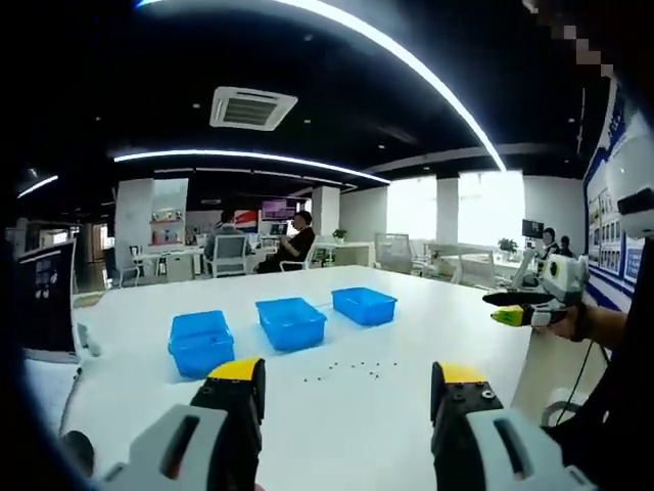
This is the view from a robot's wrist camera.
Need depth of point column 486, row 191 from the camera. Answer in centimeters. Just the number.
350.0
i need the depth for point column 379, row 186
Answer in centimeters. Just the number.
508.1
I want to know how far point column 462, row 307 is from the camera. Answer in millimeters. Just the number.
630
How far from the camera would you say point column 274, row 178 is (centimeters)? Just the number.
472.3
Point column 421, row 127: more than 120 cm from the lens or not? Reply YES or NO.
YES
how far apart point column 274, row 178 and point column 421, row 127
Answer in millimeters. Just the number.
3563
